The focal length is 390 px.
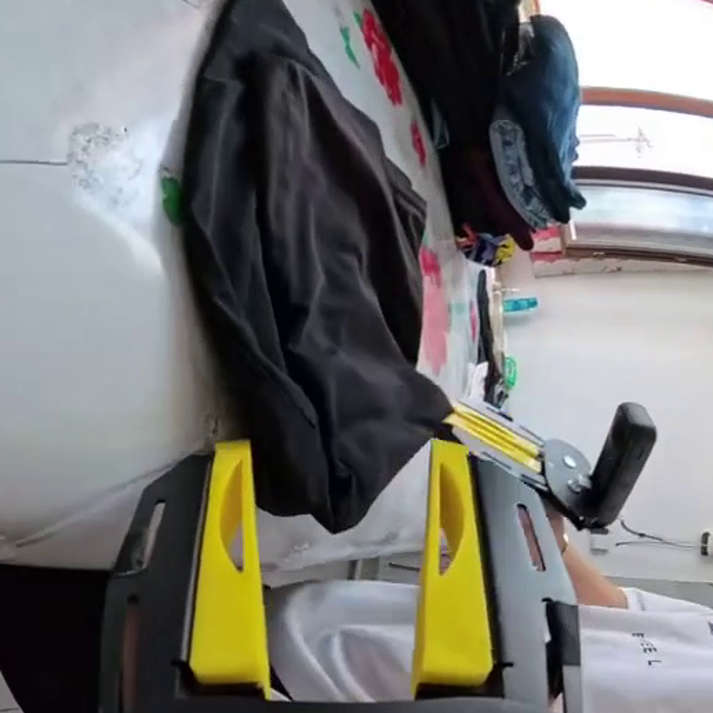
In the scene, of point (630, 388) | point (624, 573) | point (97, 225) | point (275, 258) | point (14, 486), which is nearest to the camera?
point (14, 486)

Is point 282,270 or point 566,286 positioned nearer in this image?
point 282,270

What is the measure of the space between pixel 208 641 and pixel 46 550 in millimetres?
76

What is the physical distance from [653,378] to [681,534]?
0.822 metres

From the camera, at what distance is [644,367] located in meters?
1.759

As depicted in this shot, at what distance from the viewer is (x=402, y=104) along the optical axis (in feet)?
1.555

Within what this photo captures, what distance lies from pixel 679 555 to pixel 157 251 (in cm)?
226.5

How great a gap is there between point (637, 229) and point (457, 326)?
208.0 centimetres

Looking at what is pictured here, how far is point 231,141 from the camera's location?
15.3 centimetres

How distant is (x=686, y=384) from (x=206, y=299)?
234.1 centimetres

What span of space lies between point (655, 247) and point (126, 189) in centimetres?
241.8

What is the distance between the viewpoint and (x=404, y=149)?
0.460 m

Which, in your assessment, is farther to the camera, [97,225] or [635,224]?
[635,224]

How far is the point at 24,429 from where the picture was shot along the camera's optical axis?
0.078 meters

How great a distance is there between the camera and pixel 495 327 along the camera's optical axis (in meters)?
1.814

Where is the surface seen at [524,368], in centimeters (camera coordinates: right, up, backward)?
(93.1, -4.1, -204.6)

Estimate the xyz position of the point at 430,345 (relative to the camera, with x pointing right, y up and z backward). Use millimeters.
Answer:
(97, 16, -505)

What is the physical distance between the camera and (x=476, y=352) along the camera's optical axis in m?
1.058

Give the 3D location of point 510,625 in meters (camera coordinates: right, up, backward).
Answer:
(0.031, -0.050, -0.059)

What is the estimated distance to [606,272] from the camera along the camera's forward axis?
2.016m

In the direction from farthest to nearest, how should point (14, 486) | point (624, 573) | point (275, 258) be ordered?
point (624, 573) > point (275, 258) > point (14, 486)

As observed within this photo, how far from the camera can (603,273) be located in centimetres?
201.9

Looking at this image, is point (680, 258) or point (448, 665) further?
point (680, 258)
